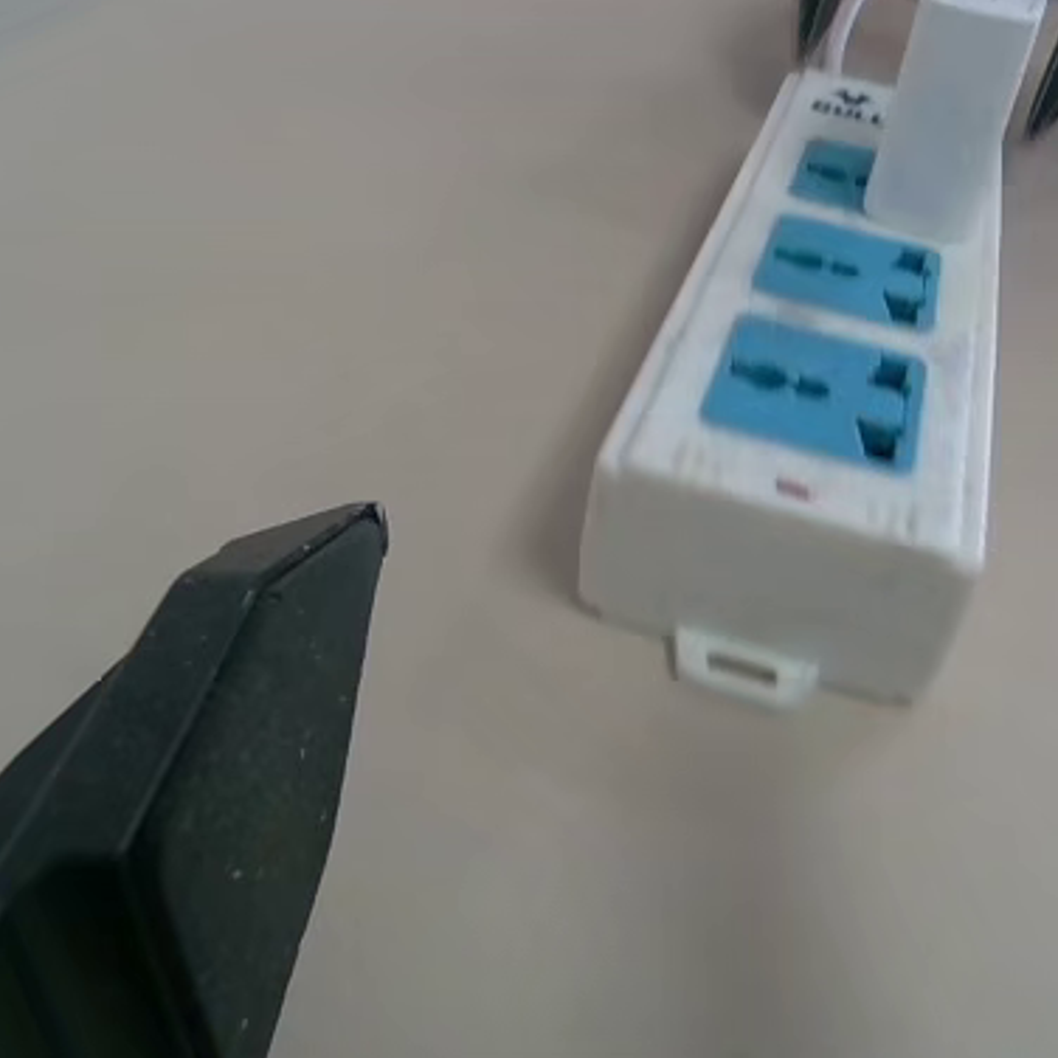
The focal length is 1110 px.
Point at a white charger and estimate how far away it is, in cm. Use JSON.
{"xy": [966, 88], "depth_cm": 20.3}
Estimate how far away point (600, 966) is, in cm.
12.9
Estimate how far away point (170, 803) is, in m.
0.061
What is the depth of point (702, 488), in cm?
15.5
